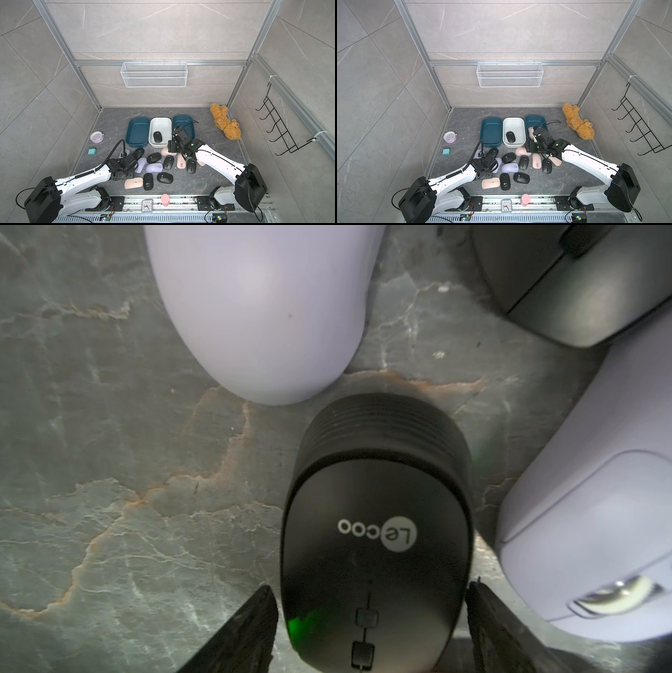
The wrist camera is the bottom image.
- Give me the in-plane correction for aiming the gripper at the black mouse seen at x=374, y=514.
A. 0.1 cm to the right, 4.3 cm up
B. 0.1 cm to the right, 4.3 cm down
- A.
